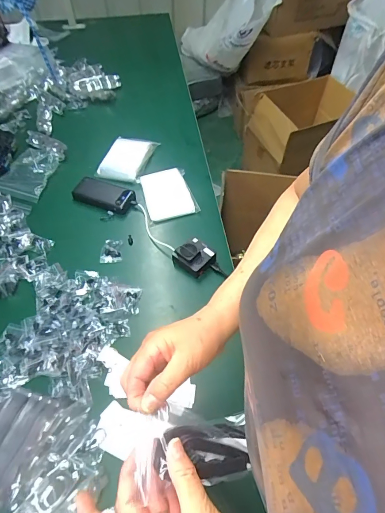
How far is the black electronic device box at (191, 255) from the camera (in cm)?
74.4
